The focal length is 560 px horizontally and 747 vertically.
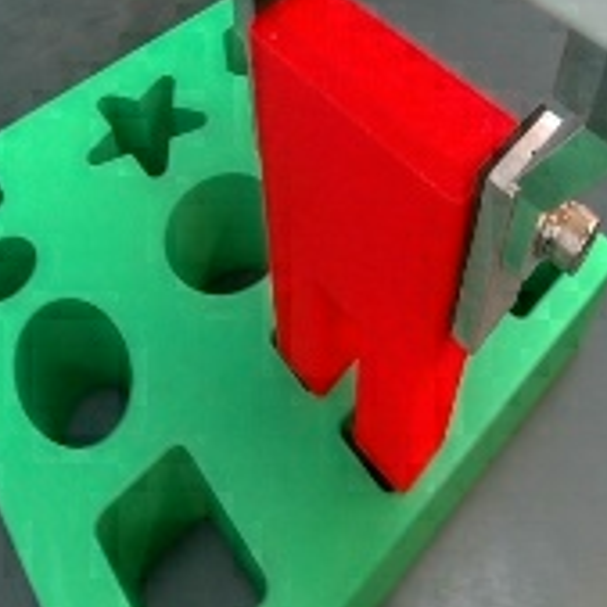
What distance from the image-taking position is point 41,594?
0.573 feet

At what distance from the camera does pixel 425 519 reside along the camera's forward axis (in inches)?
7.68

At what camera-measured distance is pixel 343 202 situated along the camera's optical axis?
13.4 centimetres

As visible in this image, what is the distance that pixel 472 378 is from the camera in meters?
0.203

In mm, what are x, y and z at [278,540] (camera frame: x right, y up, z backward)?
(-8, -57, -179)

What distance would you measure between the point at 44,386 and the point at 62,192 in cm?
6.5

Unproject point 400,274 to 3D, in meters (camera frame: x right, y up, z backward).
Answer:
(0.023, 0.005, -0.130)

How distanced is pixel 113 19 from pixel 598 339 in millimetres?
312

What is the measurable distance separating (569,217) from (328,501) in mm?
108

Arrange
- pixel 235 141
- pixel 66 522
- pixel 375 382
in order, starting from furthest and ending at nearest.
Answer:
1. pixel 235 141
2. pixel 66 522
3. pixel 375 382

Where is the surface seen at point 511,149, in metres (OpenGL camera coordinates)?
(0.040, 0.022, -0.107)

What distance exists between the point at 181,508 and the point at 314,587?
0.232 feet

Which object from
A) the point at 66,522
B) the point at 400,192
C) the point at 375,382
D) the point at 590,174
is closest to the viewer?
the point at 590,174

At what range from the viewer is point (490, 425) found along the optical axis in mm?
198

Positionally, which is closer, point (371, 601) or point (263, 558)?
point (263, 558)

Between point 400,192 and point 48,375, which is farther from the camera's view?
point 48,375

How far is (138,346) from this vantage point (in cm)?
21.5

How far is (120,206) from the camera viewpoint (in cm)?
25.0

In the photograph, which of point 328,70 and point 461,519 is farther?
point 461,519

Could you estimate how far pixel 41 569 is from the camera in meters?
0.178

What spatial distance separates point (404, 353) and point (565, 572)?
130 millimetres

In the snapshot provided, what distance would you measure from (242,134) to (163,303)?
7.9cm

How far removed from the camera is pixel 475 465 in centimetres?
21.4
